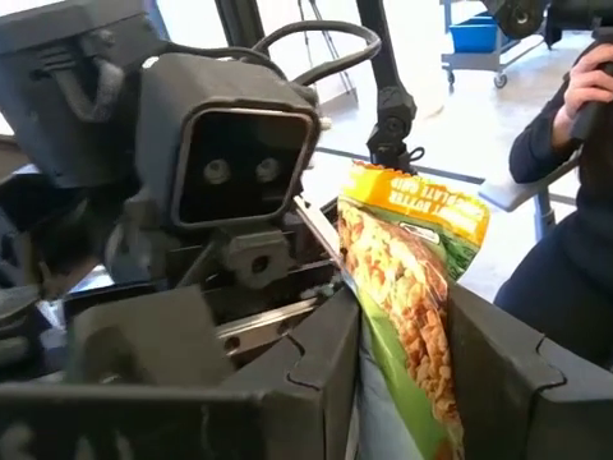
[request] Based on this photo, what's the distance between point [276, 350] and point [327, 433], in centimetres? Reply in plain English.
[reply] The 3D distance between point [276, 350] and point [327, 433] comes to 1.6 centimetres.
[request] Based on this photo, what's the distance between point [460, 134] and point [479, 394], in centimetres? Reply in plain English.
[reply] The 3D distance between point [460, 134] and point [479, 394] comes to 278.9 centimetres.
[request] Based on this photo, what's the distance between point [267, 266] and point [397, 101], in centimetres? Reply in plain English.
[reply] The 3D distance between point [267, 266] and point [397, 101] comes to 57.1 centimetres.
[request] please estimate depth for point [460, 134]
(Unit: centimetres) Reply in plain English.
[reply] Relative to the camera, point [460, 134] sits at a depth of 260.5 centimetres.
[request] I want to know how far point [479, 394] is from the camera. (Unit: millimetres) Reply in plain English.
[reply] Point [479, 394] sits 73 millimetres from the camera.
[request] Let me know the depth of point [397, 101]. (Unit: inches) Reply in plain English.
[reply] Point [397, 101] lies at roughly 25.7 inches from the camera.
